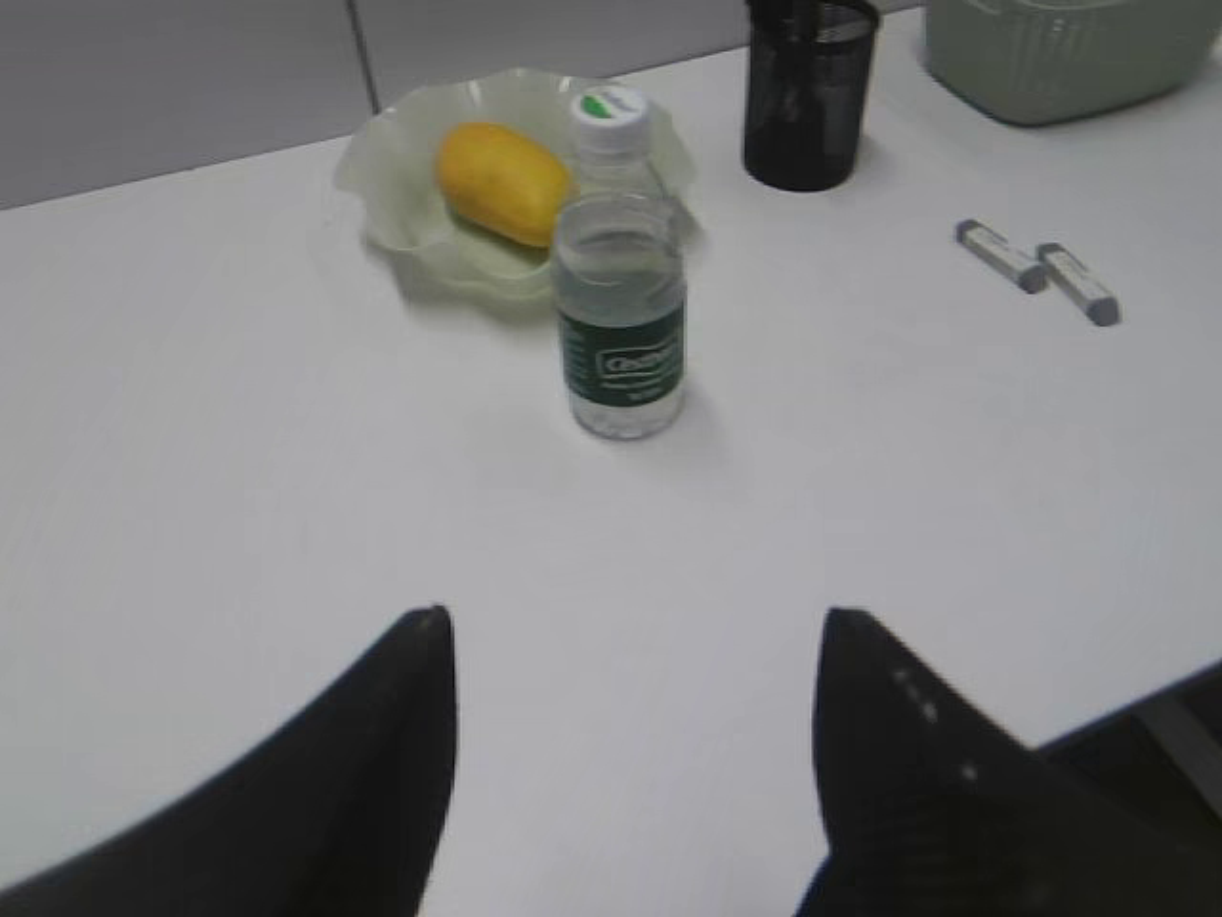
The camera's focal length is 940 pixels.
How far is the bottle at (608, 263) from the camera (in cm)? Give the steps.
Actual size ≈ 5.7 cm
Edges: (551, 269), (681, 256)
Apparent size = √((681 − 551)² + (269 − 256)²) = 131 px
Depth = focal length × actual size / apparent size = 940 × 5.7 / 131 = 40.9 cm
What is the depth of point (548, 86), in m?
0.627
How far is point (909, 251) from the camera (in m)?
0.574
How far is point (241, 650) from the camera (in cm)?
39.3
